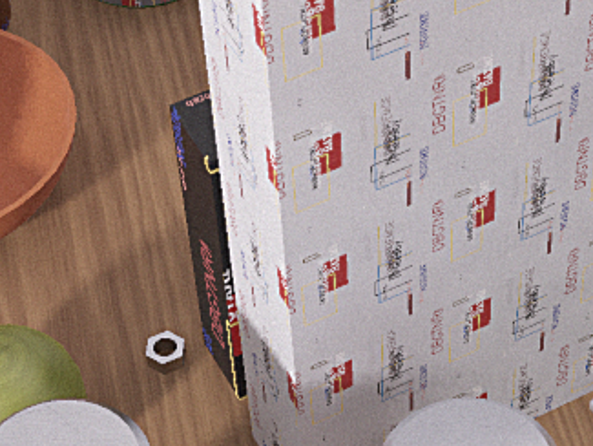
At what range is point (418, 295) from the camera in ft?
2.356

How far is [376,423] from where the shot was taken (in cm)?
76.4

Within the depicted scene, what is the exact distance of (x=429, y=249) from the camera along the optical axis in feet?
2.303

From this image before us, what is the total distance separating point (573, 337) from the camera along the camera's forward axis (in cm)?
79.2
